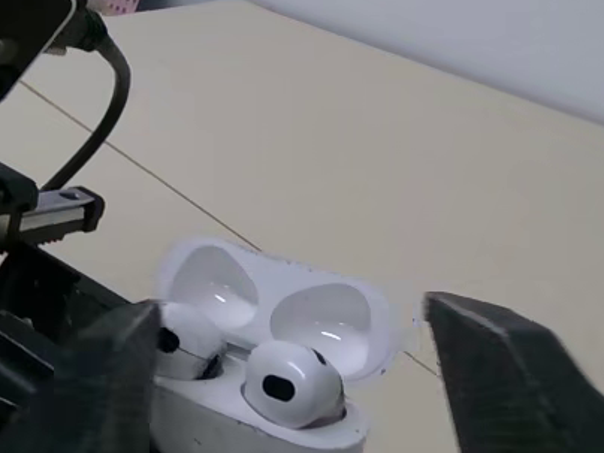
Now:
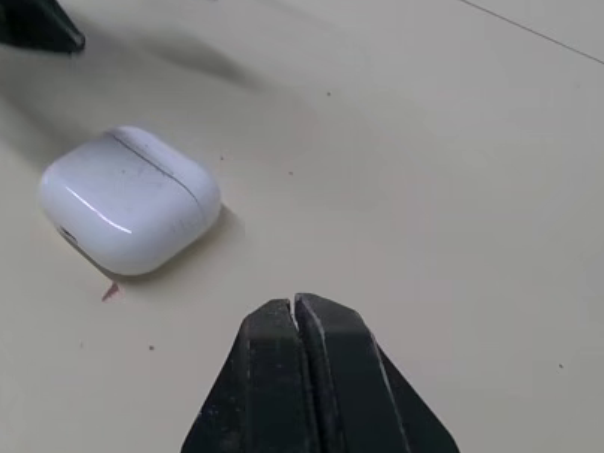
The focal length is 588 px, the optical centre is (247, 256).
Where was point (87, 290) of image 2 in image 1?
out of view
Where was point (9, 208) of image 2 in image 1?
out of view
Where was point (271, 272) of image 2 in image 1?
out of view
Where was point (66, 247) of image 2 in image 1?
out of view
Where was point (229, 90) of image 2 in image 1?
out of view
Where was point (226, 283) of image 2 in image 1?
out of view
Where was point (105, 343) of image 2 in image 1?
out of view
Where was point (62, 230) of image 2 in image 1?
out of view
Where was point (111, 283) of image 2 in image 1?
out of view
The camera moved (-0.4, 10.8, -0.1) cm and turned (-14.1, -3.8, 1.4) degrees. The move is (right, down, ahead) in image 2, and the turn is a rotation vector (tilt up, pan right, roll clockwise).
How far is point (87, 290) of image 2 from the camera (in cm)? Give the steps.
Match in image 1: out of view, so can't triangulate
Depth by eye ≈ 15.7 cm
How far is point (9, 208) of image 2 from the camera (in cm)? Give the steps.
Match in image 1: out of view, so can't triangulate
Depth by eye ≈ 17.5 cm
